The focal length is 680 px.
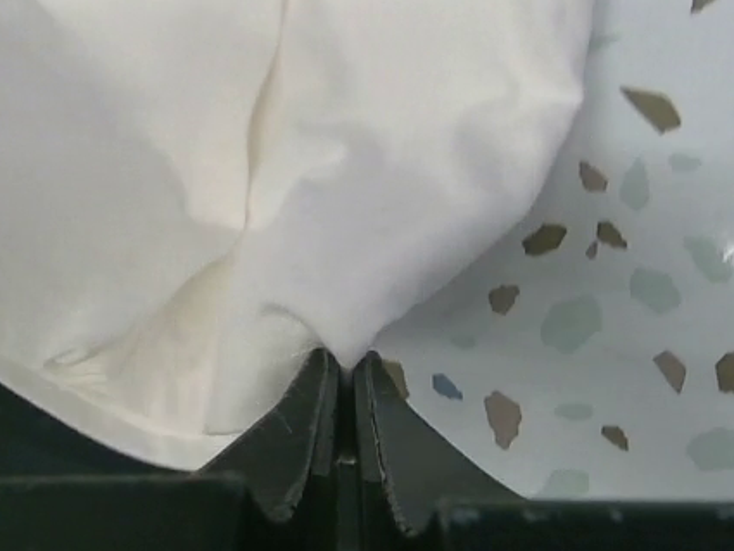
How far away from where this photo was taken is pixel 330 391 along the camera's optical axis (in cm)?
11.9

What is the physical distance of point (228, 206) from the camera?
0.225 m

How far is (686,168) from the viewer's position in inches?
7.46

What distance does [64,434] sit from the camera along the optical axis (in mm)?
298

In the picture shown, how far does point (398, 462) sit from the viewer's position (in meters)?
0.086

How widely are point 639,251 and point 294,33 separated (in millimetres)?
123

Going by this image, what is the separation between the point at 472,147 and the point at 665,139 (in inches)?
2.10

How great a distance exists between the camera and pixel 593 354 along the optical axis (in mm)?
211

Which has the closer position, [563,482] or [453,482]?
[453,482]

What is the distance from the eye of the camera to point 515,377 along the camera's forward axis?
0.222 m

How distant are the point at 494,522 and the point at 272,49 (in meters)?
0.203

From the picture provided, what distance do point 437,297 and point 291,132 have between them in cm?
7.1

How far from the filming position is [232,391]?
0.525 feet

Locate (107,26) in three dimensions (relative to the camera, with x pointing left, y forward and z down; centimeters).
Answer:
(8.9, 23.3, -8.6)

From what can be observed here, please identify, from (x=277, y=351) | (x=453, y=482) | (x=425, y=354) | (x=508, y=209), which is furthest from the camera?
(x=425, y=354)

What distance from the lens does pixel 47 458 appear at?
0.305 m

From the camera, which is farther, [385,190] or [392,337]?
[392,337]

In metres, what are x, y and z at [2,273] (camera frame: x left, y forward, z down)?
(0.102, 0.186, 0.000)

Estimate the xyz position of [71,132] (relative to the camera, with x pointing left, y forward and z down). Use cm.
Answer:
(9.9, 22.6, -4.8)

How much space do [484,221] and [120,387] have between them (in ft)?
0.366

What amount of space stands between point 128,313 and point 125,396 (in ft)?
0.085

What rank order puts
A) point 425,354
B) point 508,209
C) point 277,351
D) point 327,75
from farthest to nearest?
point 425,354, point 327,75, point 508,209, point 277,351

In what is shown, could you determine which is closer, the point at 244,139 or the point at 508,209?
the point at 508,209
